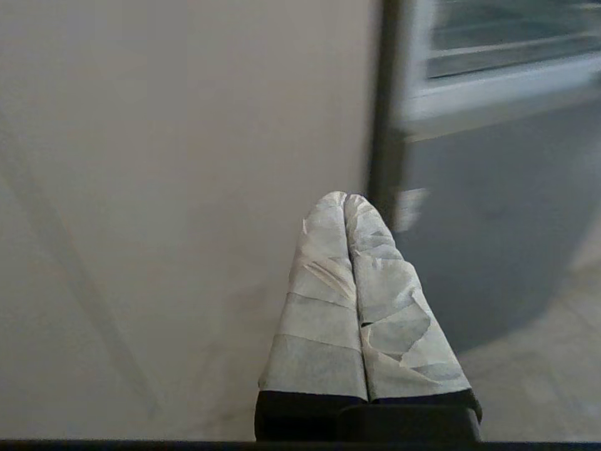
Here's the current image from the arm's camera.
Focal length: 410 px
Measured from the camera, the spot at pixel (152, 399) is 0.735 m away.
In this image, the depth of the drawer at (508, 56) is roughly 0.614 m.
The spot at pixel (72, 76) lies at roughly 0.437 m from the camera.
